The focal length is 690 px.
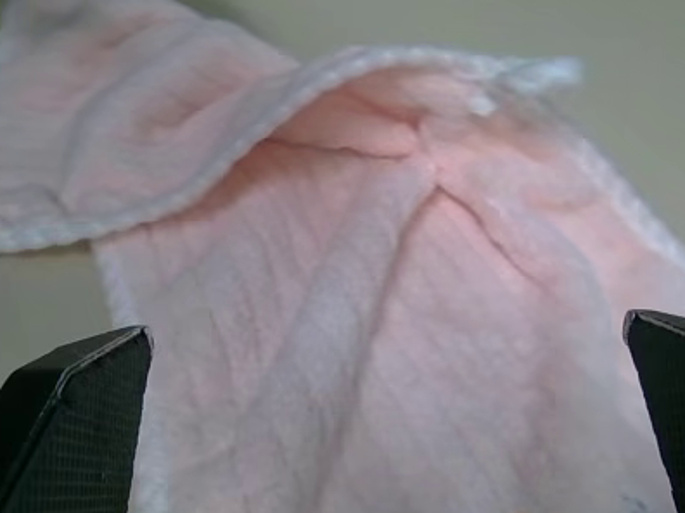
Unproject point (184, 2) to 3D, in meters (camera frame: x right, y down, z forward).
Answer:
(-0.089, -0.142, 0.390)

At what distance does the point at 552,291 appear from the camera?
0.25 meters

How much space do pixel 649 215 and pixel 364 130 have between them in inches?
4.55

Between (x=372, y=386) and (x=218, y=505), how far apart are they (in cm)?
6.1

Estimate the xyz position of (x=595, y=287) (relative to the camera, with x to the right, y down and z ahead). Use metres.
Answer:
(0.093, 0.012, 0.255)

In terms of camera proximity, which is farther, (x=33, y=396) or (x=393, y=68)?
(x=393, y=68)

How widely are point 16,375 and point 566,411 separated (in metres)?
0.18

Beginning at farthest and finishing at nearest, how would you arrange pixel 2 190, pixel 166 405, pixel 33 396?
pixel 2 190 → pixel 166 405 → pixel 33 396

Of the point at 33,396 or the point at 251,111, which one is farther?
the point at 251,111

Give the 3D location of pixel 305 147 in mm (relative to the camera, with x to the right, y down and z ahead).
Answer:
(-16, -45, 291)

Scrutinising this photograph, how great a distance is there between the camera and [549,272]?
0.26 meters

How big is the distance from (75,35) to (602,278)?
27.9 cm

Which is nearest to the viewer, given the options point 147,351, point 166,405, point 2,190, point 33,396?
point 33,396

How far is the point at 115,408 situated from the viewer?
3.29 inches

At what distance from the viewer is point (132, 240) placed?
0.26 m

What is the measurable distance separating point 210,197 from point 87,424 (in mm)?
205

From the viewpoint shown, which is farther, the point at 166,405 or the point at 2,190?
the point at 2,190

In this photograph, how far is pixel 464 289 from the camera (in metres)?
0.25

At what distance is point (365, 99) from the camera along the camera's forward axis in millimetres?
264

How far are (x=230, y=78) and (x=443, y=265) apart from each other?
0.446 feet

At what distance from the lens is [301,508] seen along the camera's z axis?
0.19m

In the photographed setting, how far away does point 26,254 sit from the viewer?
248mm

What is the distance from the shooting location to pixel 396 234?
260 mm
